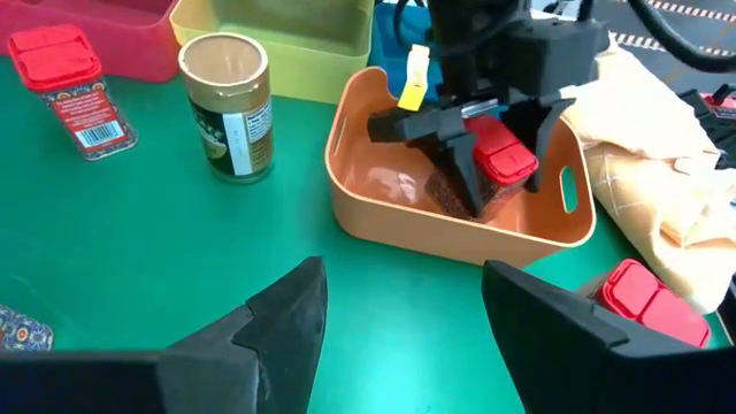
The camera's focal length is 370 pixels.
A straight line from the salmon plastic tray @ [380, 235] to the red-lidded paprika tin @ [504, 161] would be 11 centimetres long.
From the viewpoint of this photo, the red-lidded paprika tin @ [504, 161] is 28 centimetres away.
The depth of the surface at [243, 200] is 32 centimetres.
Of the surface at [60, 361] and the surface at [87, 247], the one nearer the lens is the surface at [60, 361].
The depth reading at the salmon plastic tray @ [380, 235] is 30 centimetres.
